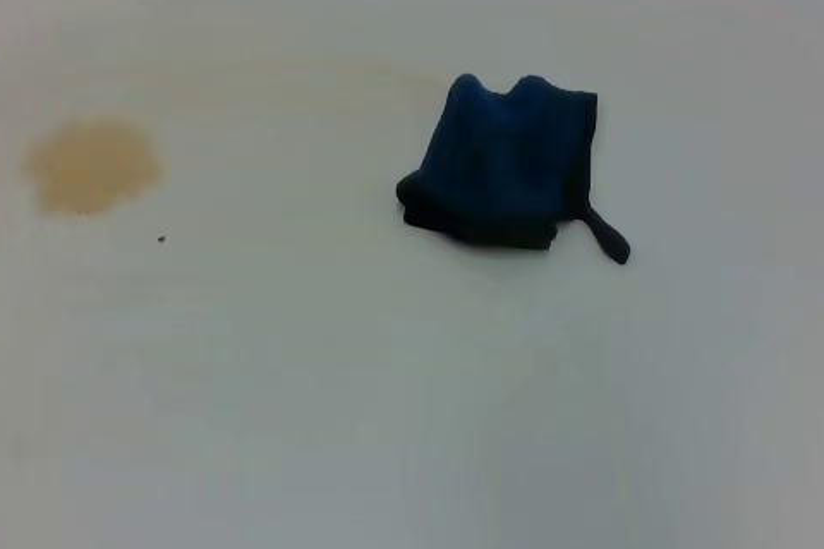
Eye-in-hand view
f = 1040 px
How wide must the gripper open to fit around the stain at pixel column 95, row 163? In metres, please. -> approx. 0.073 metres
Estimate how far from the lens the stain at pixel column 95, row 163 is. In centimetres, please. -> approx. 62.7 centimetres
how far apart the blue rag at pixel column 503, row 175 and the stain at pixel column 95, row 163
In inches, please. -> approx. 9.6 inches
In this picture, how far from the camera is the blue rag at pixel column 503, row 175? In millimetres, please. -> approx. 603 millimetres
